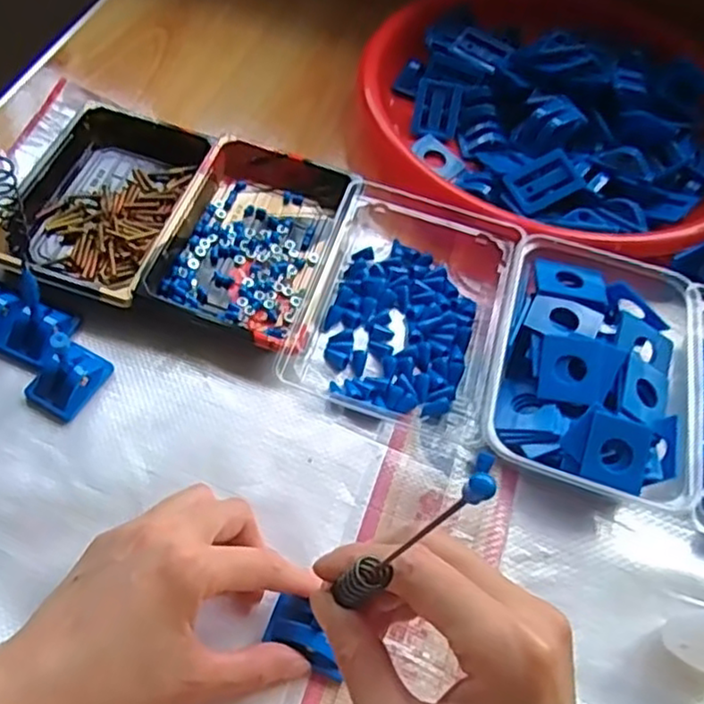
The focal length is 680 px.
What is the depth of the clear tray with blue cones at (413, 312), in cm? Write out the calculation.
Opposite edges: (440, 203), (371, 416)
Real size: about 14.2 cm
Size in pixels = sqrt((440 - 371)^2 + (416 - 203)^2) = 224 px
Depth = focal length * real size / size in pixels = 680 * 14.2 / 224 = 43.1 cm
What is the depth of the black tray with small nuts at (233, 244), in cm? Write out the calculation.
Opposite edges: (283, 153), (210, 321)
Real size: about 12.3 cm
Size in pixels = sqrt((283 - 210)^2 + (321 - 153)^2) = 183 px
Depth = focal length * real size / size in pixels = 680 * 12.3 / 183 = 45.7 cm
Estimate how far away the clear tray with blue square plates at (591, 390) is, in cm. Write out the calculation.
Opposite edges: (598, 249), (598, 494)
Real size: about 14.5 cm
Size in pixels = 494 - 249 = 245 px
Depth = focal length * real size / size in pixels = 680 * 14.5 / 245 = 40.2 cm
